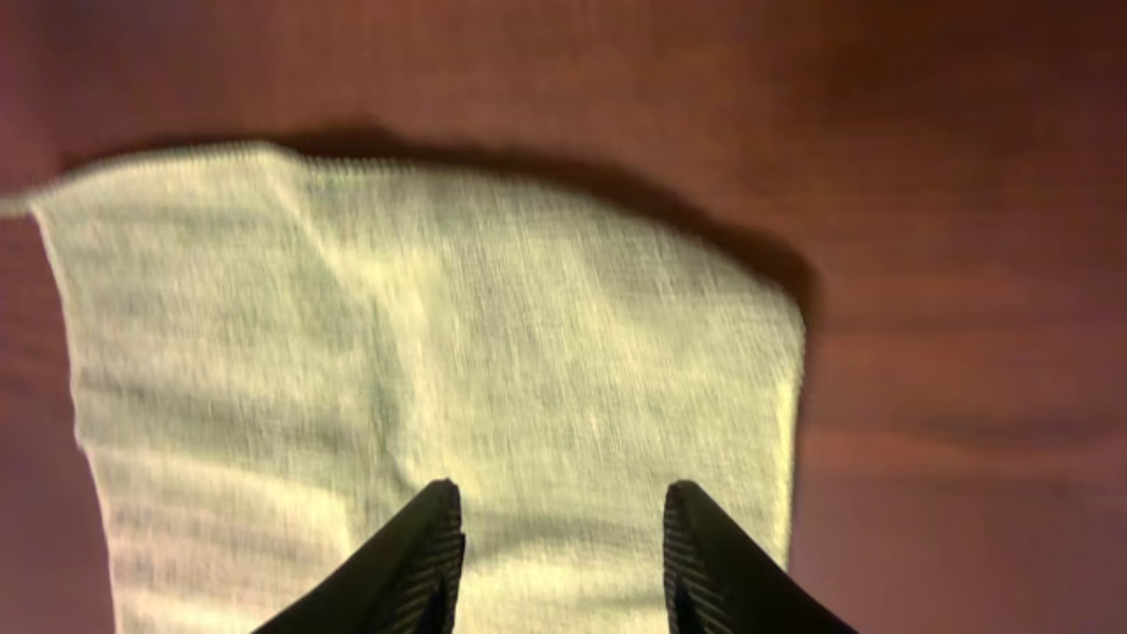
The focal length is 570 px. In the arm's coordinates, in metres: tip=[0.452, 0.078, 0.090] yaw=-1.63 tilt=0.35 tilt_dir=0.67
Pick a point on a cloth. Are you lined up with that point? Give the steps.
Cloth: at (370, 326)
Where the gripper would land: (629, 372)
Offset right in the picture ≈ -0.096 m
Offset up in the picture ≈ 0.010 m
Picture right, in the arm's axes = (cos(yaw), sin(yaw)) = (cos(-1.63), sin(-1.63)) = (-0.059, -0.998)
Picture up, in the arm's axes = (-sin(yaw), cos(yaw)) = (0.998, -0.059)
Move = offset right × picture right + offset up × picture up = -0.096 × (-0.059, -0.998) + 0.010 × (0.998, -0.059) = (0.016, 0.095) m
Target = tip + move = (0.452, 0.078) + (0.016, 0.095) = (0.468, 0.173) m
Length of the move = √(0.016² + 0.095²) = 0.096 m
Lined up (within 0.02 m)? 0.096 ≥ 0.02, so no
